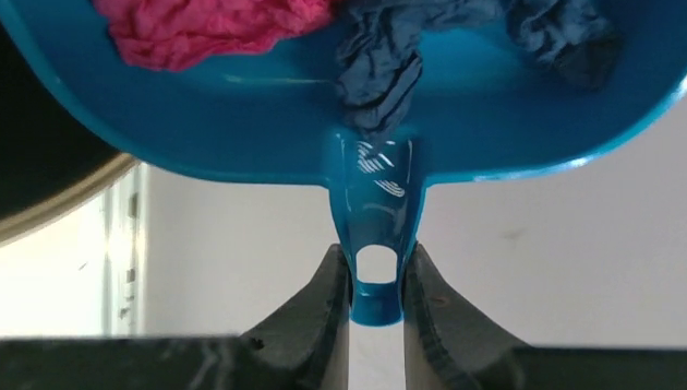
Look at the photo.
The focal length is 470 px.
distance camera pixel x=86, y=314
(in cm) Digits only.
44.3
When you look at this photo, can you tell me which of the two, pixel x=157, y=266 or pixel x=56, y=178, is positioned farther away from the camera that took it?
pixel x=157, y=266
Is distance camera to pixel x=134, y=315 smaller than 20 cm? Return a boolean.
False
how far apart pixel x=86, y=314 and pixel x=424, y=300
(in cm) Digits only.
43.5
Now determine: pixel x=424, y=300 or pixel x=165, y=236, which is farther from the camera?
pixel x=165, y=236
Work out how far pixel x=37, y=380 is from the camera's viewpoint. (in cm) Digits only.
3.4
